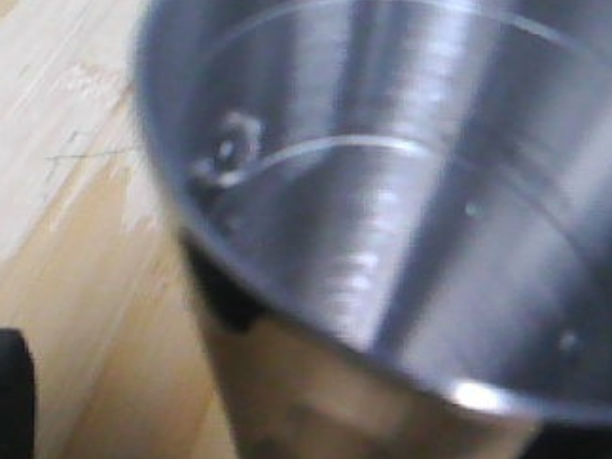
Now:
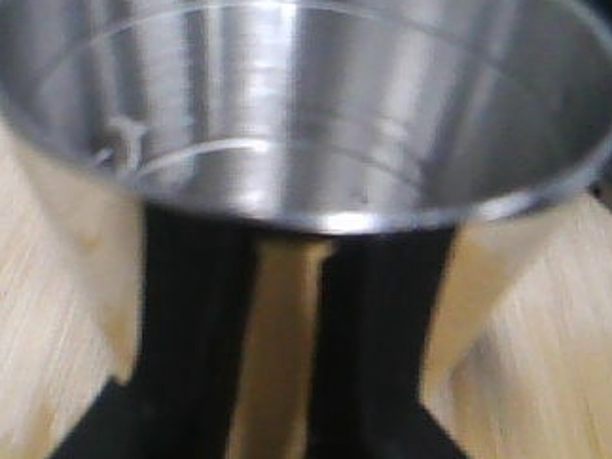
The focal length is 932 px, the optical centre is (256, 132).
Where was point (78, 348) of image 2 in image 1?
hidden
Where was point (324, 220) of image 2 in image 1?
moved
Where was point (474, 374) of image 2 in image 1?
out of view
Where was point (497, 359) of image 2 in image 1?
out of view
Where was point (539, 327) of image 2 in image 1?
out of view
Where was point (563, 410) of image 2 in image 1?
out of view
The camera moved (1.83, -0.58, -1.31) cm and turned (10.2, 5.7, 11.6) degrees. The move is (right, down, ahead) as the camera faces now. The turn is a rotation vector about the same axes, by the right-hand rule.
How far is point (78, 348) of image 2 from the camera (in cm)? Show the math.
Same point in image 1: hidden, so can't triangulate
Depth: about 22.0 cm
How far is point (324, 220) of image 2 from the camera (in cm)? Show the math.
Same point in image 1: it moved, so can't triangulate
Depth: about 5.2 cm
